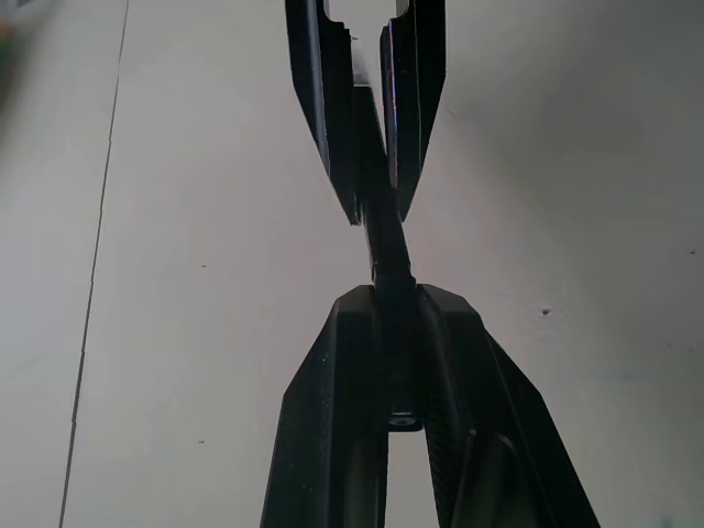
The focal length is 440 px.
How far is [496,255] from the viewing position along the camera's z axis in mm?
151

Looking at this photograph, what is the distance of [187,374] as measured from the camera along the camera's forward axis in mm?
169

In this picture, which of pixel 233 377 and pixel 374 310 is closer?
pixel 374 310

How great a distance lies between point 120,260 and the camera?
8.22 inches

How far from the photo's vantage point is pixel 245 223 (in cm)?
19.3

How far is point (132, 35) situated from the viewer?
1.009 ft

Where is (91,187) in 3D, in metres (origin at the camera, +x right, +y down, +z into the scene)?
(-0.147, -0.044, 0.242)

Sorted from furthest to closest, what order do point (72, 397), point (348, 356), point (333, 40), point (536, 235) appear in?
1. point (72, 397)
2. point (536, 235)
3. point (333, 40)
4. point (348, 356)

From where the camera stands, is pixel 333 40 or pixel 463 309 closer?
pixel 463 309

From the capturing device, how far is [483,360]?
0.223ft

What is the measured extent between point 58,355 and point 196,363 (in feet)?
0.250

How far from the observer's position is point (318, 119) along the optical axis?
0.105m

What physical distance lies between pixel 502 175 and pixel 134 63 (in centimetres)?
26.0

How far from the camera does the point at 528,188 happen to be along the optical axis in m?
0.158

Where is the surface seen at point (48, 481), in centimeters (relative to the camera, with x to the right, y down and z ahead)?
(-12.0, 8.5, 16.9)

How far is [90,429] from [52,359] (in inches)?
1.78

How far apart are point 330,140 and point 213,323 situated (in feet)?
0.336

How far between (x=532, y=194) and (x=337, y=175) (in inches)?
3.30

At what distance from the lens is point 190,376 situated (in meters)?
0.168

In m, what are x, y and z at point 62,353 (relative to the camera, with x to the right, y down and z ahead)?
(-0.132, 0.040, 0.195)

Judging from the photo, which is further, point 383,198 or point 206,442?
point 206,442

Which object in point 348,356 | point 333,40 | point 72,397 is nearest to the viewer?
point 348,356

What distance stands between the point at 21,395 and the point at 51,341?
0.025 metres
